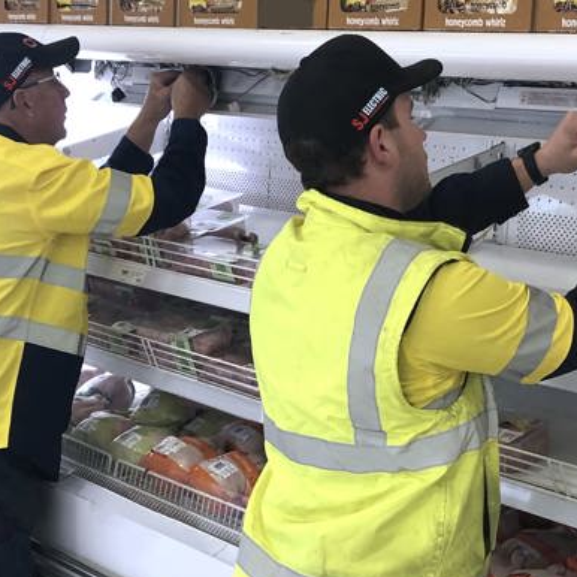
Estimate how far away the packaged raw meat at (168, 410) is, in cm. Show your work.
Opposite edges: (138, 405), (197, 412)
Physical size ~ 16.9 cm
Size in the image = sqrt((197 - 138)**2 + (412 - 405)**2) = 59 px
Focal length ~ 980 px
Depth = focal length * physical size / size in the image = 980 * 16.9 / 59 = 280.7 cm
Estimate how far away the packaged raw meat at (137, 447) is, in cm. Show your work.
Opposite edges: (110, 450), (171, 433)
Physical size ~ 16.8 cm
Size in the image = sqrt((171 - 110)**2 + (450 - 433)**2) = 63 px
Depth = focal length * physical size / size in the image = 980 * 16.8 / 63 = 261.3 cm
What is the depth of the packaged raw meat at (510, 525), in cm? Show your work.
Opposite edges: (504, 506), (499, 544)
Physical size ~ 8.5 cm
Size in the image = sqrt((504 - 499)**2 + (544 - 506)**2) = 38 px
Depth = focal length * physical size / size in the image = 980 * 8.5 / 38 = 219.2 cm
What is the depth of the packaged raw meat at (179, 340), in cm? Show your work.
Opposite edges: (132, 329), (233, 337)
Physical size ~ 25.3 cm
Size in the image = sqrt((233 - 132)**2 + (337 - 329)**2) = 101 px
Depth = focal length * physical size / size in the image = 980 * 25.3 / 101 = 245.5 cm
